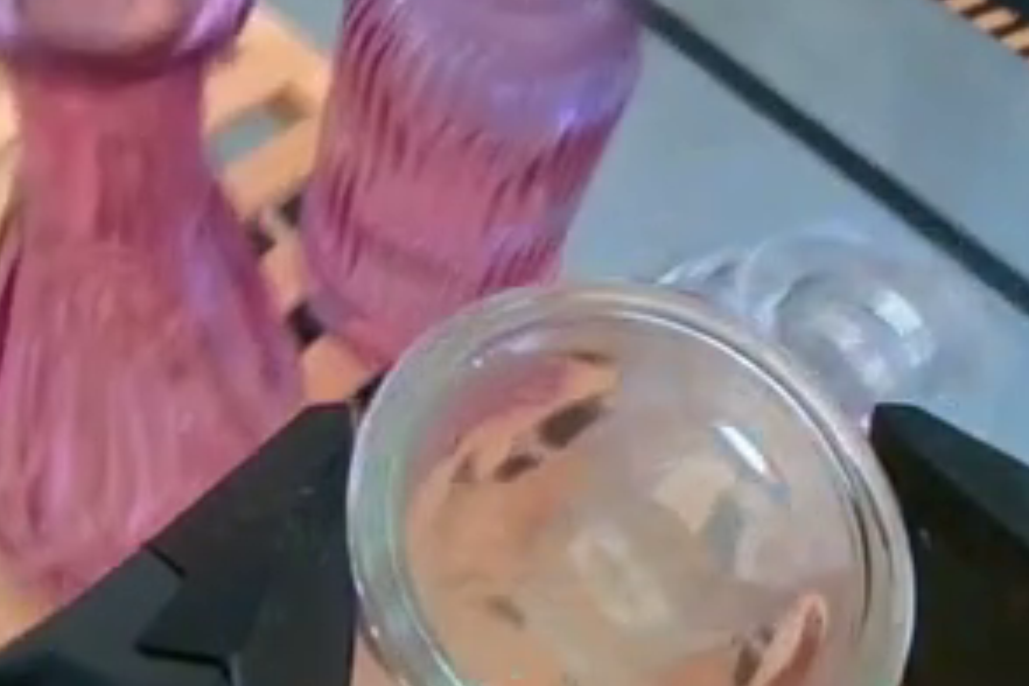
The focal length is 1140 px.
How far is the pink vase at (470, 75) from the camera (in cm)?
22.7
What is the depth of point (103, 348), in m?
0.177
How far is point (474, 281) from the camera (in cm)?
25.9
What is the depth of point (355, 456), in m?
0.100
